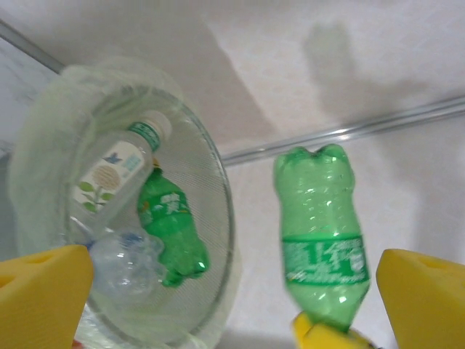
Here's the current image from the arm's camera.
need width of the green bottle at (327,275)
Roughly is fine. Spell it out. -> fifty-six millimetres
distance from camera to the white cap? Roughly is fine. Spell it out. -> three hundred thirty-six millimetres
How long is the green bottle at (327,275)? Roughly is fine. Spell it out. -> one hundred nineteen millimetres
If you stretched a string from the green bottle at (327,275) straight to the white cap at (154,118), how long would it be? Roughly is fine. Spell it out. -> two hundred fifty-three millimetres
